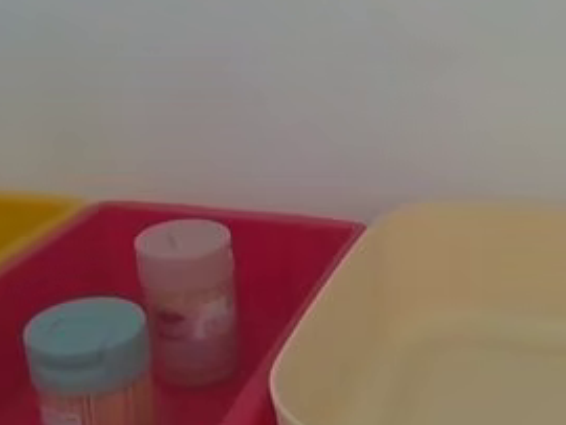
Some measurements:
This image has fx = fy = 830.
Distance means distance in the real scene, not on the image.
[request] Compute the norm of the vector from the spot at pixel (216,281) to the spot at pixel (554,191). Use a full sentence.
[reply] Between the spot at pixel (216,281) and the spot at pixel (554,191), the distance is 223mm.
[request] Looking at this photo, what's the depth of the spot at pixel (554,191)? Use a full sentence.
[reply] Along the camera's viewing axis, the spot at pixel (554,191) is 500mm out.
[request] depth of the spot at pixel (26,281)
Use a full sentence.
[reply] The camera sees the spot at pixel (26,281) at a depth of 448mm.
[request] distance camera the spot at pixel (17,229)
Use a full sentence.
[reply] From the lens, the spot at pixel (17,229) is about 546mm away.
[request] Compared with the spot at pixel (330,392), is the spot at pixel (288,245) farther from the camera?
[reply] Yes.
[request] Please tell me the depth of the spot at pixel (216,281) as seen from the camera. Use a full sentence.
[reply] The spot at pixel (216,281) lies at roughly 418mm from the camera.
